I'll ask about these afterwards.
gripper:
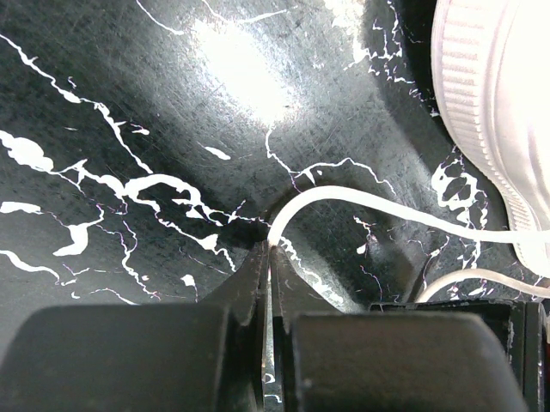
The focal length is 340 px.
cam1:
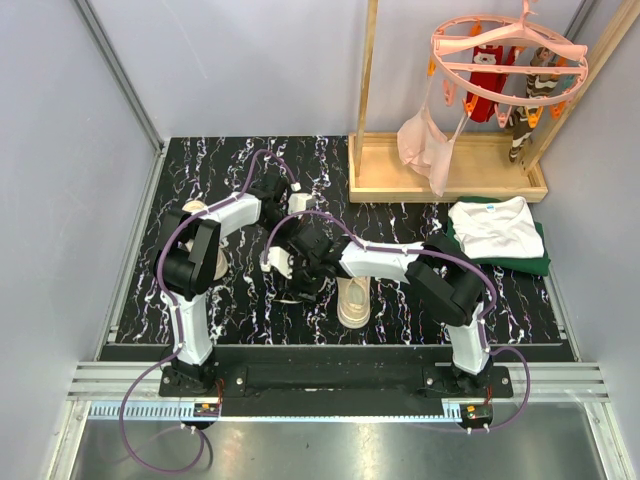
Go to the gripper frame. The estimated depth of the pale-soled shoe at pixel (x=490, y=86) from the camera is 11.9 cm.
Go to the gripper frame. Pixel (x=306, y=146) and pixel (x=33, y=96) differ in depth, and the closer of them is pixel (x=33, y=96).
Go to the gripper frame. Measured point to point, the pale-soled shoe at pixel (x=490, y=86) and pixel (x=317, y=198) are 7.8 cm apart.
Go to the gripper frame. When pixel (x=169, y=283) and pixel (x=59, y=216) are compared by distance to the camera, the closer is pixel (x=59, y=216).
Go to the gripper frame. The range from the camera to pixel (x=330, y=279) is 18.1 cm.
